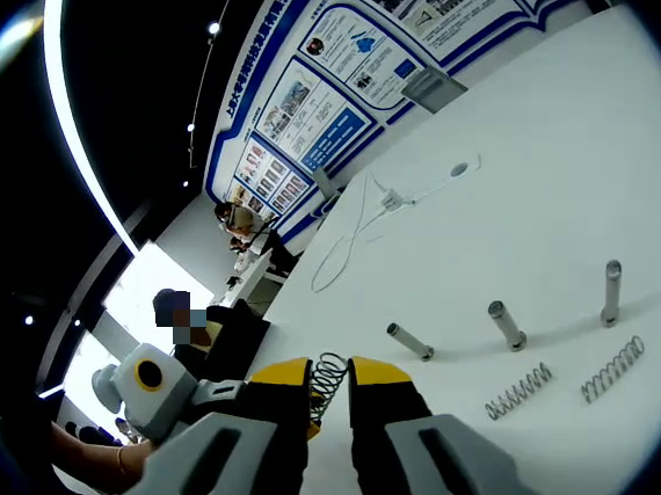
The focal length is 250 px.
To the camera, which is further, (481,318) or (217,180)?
(217,180)

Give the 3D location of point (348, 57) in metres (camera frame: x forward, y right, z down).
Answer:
(1.661, 0.156, -1.669)

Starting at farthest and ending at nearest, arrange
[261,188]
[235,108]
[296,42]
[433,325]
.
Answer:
1. [261,188]
2. [235,108]
3. [296,42]
4. [433,325]

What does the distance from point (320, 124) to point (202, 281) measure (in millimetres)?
3522

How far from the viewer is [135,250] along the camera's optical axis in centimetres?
324.2

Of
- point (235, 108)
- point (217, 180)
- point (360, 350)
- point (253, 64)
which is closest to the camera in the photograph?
point (360, 350)

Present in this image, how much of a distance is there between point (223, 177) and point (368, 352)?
169.72 inches

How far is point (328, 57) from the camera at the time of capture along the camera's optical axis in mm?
1721

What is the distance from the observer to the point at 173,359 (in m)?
0.166

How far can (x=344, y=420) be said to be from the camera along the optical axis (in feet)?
0.735

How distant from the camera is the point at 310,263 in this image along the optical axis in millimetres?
788

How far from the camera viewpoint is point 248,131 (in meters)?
2.834

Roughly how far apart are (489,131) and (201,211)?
5.124 metres

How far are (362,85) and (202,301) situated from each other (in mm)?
4270

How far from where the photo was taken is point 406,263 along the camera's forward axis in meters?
0.355

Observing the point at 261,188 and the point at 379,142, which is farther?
the point at 261,188

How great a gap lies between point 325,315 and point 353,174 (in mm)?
2509

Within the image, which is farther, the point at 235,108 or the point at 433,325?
the point at 235,108

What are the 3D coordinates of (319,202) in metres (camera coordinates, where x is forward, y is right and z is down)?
(3.387, -0.155, -0.635)

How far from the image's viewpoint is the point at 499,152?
0.314m

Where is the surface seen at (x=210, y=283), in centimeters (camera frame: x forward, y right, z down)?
(423.9, -229.5, 69.4)

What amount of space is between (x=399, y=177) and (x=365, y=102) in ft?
5.775

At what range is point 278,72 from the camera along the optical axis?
2011 mm
